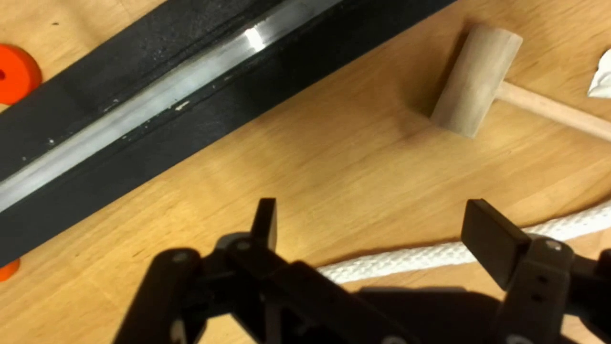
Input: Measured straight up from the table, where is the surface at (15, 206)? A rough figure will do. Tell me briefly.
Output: The surface at (15, 206) is 56 mm above the table.
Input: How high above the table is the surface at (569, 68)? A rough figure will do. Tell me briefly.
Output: Relative to the table, the height of the surface at (569, 68) is 0 mm.
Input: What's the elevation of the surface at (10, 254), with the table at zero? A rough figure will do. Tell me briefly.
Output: The surface at (10, 254) is 57 mm above the table.
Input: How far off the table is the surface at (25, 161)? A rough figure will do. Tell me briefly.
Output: Measured up from the table, the surface at (25, 161) is at 57 mm.
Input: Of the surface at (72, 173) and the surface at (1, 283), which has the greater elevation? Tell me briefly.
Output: The one that's higher is the surface at (72, 173).
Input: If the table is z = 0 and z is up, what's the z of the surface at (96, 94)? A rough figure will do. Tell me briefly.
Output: Relative to the table, the height of the surface at (96, 94) is 57 mm.
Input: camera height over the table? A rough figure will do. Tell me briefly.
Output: The lens's height over the table is 239 mm.
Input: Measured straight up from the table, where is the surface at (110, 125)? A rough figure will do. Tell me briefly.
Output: Relative to the table, the height of the surface at (110, 125) is 56 mm.
